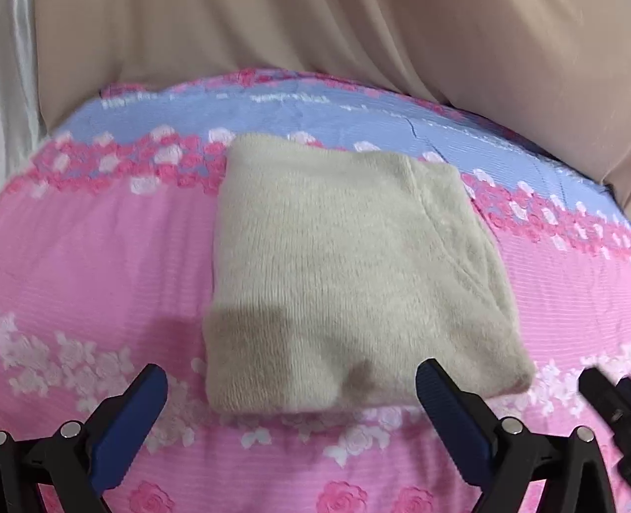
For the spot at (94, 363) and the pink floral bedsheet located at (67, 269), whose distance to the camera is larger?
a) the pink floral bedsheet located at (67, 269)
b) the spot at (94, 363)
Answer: a) the pink floral bedsheet located at (67, 269)
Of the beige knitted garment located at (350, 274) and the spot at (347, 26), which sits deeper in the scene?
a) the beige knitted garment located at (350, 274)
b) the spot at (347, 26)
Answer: b) the spot at (347, 26)
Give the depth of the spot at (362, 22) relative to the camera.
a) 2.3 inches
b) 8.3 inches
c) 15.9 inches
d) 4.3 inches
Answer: c) 15.9 inches
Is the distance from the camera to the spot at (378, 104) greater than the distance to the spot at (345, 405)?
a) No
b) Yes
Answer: b) Yes
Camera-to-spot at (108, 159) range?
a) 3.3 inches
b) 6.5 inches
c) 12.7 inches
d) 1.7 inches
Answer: c) 12.7 inches
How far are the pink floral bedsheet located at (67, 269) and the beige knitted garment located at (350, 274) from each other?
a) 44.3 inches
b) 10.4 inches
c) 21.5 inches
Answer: b) 10.4 inches
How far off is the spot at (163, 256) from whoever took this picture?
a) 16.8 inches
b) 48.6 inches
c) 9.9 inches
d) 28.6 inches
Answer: c) 9.9 inches
